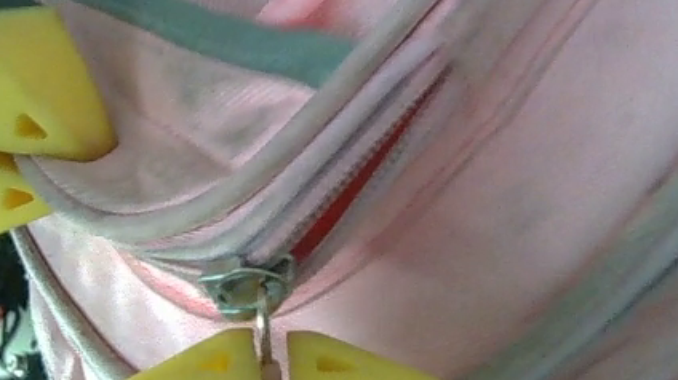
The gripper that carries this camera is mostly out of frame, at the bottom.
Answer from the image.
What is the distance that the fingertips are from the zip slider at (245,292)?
about 0.01 m
